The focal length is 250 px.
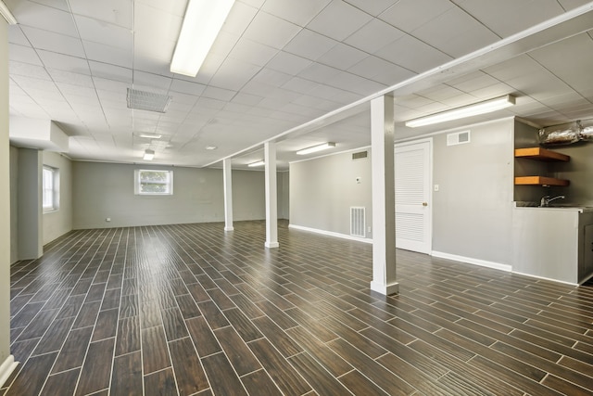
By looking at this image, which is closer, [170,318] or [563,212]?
[170,318]

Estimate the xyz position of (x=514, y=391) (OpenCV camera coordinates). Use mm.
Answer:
(1332, 1182, 1532)

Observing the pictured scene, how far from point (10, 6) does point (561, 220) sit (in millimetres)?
6092

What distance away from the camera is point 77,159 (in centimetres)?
867

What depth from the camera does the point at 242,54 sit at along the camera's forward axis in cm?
223

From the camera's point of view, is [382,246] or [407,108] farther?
[407,108]

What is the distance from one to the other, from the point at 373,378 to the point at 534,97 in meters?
3.80

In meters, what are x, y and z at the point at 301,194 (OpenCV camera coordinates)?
(0.18, -0.13, 9.00)

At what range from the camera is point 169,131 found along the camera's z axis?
491 centimetres

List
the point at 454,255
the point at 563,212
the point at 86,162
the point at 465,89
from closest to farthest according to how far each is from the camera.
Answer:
1. the point at 465,89
2. the point at 563,212
3. the point at 454,255
4. the point at 86,162

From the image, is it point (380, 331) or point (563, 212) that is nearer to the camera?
point (380, 331)

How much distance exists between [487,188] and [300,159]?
18.4 feet

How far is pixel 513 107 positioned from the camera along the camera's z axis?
11.5 feet

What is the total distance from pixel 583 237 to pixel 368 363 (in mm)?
3926

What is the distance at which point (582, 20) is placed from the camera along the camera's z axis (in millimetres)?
1687

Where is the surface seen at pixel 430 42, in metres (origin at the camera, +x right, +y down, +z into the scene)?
(1.08, -1.25, 2.02)

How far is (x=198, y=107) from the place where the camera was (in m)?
3.55

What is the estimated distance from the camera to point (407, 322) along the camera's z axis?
238 centimetres

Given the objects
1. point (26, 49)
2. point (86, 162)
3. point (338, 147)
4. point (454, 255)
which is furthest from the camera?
point (86, 162)

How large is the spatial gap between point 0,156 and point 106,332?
159 cm

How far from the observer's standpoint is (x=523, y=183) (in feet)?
12.8

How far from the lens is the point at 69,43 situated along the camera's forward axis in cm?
204

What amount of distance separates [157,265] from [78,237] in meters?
4.81
